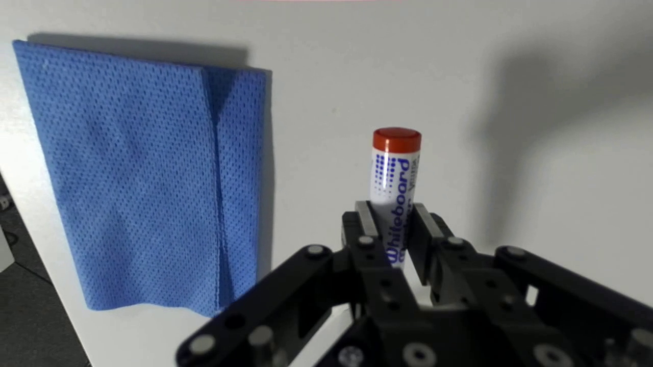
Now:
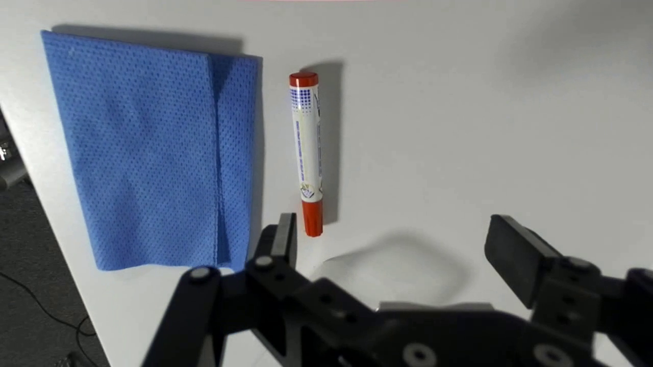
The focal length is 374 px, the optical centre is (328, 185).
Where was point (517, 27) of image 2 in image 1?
[604, 32]
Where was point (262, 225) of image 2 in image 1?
[272, 266]
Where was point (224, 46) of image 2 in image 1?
[226, 57]
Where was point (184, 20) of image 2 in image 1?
[178, 26]
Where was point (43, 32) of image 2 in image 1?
[14, 43]
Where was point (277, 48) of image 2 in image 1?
[289, 60]
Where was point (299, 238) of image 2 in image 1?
hidden
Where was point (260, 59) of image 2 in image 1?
[269, 73]
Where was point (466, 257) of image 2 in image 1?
hidden
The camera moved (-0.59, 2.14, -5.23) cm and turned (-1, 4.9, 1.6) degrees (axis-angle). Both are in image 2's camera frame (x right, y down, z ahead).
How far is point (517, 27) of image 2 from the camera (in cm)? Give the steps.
Match in image 1: (604, 32)
Lens distortion: small
Corrected for the turn = (604, 32) rotated by (1, -4.9, -1.6) degrees = (555, 26)
Parallax in x = 555 - 517 = 38 px
Pixels from centre = 555 - 328 = 227 px
Depth = (focal length * move right - pixels from centre * move ahead) / parallax = (374 * (-0.59) - 227 * (-5.23)) / 38 = (-220.66 - (-1187.21)) / 38 = 966.55 / 38 = 25.4 cm
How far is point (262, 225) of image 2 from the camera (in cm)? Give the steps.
Match in image 1: (272, 266)
Lens distortion: small
Corrected for the turn = (272, 266) rotated by (1, -4.9, -1.6) degrees = (241, 262)
Parallax in y = 262 - 225 = 37 px
Pixels from centre = 262 - 185 = 77 px
Depth = (focal length * move down - pixels from centre * move ahead) / parallax = (374 * 2.14 - 77 * (-5.23)) / 37 = (800.36 - (-402.71)) / 37 = 1203.07 / 37 = 32.5 cm
